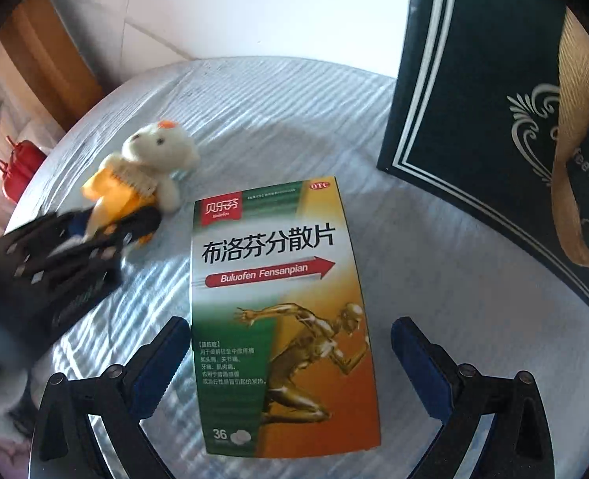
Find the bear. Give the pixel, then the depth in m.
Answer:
[154,152], 0.140 m

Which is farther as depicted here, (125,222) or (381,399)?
(125,222)

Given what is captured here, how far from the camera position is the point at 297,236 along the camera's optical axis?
11.3cm

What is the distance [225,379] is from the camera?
8.6 centimetres

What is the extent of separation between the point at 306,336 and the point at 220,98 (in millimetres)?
220

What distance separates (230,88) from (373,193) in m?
0.18

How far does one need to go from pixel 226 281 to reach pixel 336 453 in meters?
0.09

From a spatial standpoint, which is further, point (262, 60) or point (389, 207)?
point (262, 60)

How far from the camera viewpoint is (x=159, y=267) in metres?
0.14

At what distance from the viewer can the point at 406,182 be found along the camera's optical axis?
0.466 ft

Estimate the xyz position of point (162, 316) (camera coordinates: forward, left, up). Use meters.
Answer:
(0.122, 0.078, -0.044)

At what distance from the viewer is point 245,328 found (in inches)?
3.76

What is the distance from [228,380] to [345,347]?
0.05m

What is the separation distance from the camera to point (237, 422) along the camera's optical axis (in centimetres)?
7.7

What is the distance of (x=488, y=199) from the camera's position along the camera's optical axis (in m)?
0.10

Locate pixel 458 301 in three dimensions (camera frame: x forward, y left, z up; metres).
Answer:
(0.110, -0.092, -0.034)

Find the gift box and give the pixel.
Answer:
[473, 116]

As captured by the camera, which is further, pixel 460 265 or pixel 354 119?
pixel 354 119

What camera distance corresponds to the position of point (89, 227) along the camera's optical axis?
0.12 m
